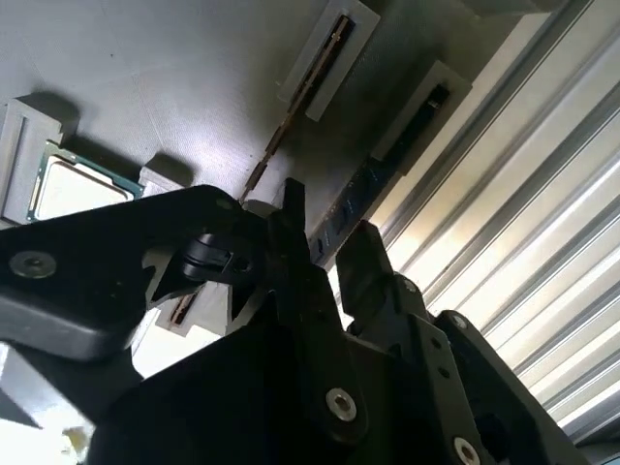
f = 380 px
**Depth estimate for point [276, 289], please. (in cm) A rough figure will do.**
9

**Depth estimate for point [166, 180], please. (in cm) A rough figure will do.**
14

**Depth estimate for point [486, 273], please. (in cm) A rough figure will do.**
19

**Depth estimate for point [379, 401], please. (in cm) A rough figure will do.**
8

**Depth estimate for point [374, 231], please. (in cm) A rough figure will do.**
15

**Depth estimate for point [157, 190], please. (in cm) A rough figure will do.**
15

